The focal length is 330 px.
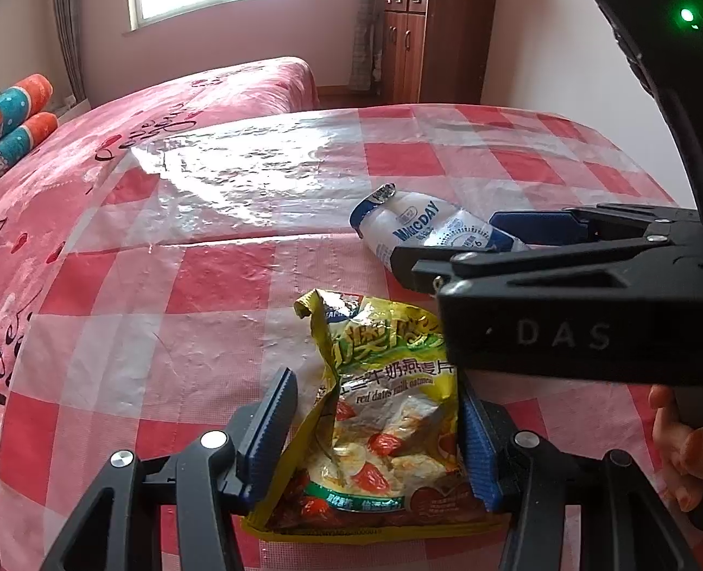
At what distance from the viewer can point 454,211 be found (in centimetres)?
16.2

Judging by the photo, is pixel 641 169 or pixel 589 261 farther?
pixel 641 169

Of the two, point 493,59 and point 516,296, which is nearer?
point 516,296

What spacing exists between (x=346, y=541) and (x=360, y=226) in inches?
5.35

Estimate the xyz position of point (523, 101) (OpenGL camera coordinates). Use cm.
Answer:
(63.6, 70.6, -99.6)

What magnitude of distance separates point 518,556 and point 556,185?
269 mm

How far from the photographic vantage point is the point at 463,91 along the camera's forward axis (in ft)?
4.228

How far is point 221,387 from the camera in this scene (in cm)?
12.4

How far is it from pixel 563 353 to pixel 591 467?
0.110ft

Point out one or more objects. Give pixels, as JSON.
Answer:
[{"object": "green light", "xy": [687, 15]}]

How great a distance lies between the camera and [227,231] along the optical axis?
18.7 centimetres

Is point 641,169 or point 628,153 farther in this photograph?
point 628,153

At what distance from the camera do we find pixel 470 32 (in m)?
1.064

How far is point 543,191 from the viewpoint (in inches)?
8.63

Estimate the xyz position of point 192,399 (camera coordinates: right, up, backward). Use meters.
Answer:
(-0.066, -0.046, -0.120)

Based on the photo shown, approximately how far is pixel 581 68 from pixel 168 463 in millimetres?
1154

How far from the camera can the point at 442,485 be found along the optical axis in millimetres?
76

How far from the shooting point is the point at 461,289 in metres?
0.074
